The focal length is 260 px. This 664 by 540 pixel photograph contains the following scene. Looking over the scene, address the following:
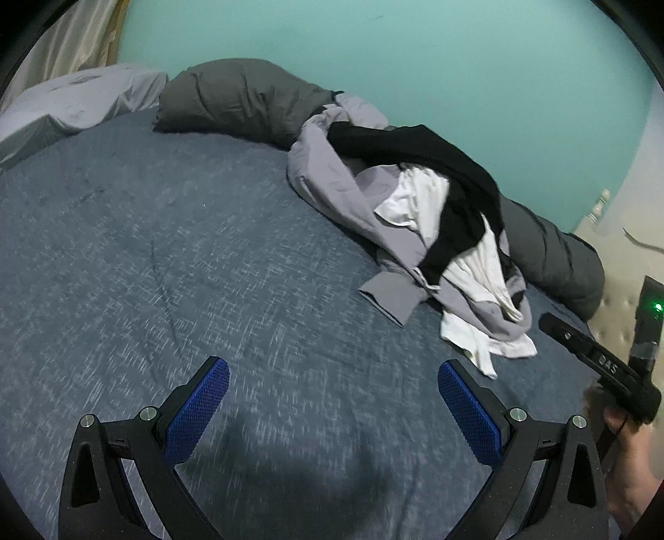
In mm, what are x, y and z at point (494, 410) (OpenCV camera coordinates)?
(55, 44, 67)

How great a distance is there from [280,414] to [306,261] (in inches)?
8.07

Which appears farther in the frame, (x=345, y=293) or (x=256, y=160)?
(x=256, y=160)

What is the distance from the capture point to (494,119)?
0.685 meters

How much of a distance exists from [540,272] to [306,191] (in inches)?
30.51

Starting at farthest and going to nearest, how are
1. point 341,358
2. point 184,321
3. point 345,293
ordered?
point 345,293 → point 341,358 → point 184,321

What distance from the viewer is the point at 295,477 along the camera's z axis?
158 millimetres

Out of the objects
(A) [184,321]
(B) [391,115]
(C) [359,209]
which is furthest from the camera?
(B) [391,115]

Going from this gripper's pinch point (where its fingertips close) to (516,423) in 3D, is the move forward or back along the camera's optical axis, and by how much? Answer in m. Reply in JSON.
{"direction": "back", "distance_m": 0.072}

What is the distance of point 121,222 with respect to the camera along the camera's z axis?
0.251m

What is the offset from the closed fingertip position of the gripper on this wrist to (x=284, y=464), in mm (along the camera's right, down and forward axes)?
(-38, 110, 33)

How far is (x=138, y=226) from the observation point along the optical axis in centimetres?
26.2

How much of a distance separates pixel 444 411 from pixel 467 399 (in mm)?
220

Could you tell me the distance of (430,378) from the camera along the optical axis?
0.926 feet

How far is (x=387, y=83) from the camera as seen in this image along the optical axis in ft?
2.304

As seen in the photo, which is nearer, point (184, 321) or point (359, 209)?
point (184, 321)

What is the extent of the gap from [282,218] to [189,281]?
194 millimetres

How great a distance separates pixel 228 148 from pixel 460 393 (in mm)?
631

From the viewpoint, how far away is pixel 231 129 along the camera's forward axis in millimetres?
541

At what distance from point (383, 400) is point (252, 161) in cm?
52.0

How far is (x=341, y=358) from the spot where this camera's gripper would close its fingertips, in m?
0.136

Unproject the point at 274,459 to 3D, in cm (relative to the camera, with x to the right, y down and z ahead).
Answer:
(-4.6, 14.0, 16.4)

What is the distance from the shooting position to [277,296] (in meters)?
0.283

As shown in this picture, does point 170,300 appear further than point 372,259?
No

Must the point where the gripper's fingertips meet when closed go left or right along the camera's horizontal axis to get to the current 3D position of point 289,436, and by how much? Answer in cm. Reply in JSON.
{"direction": "left", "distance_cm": 3.6}

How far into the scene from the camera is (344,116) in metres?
0.552

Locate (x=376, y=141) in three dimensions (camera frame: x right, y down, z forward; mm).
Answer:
(89, -292, 466)
